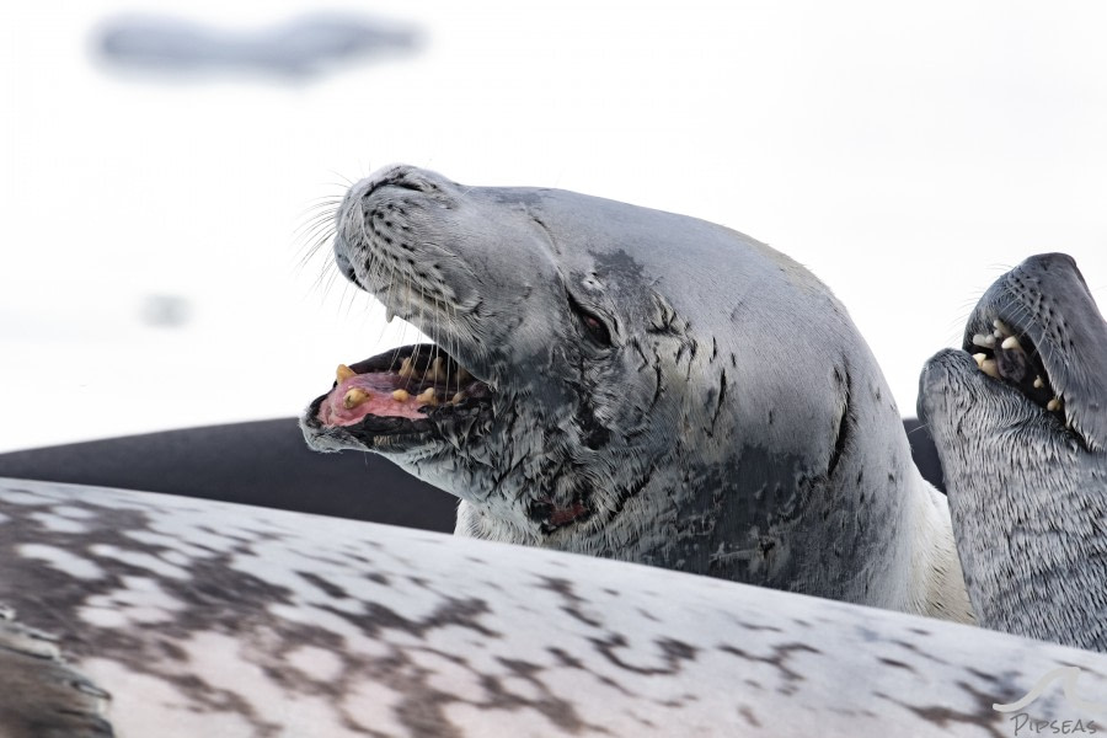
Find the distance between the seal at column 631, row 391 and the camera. About 1.45 metres.
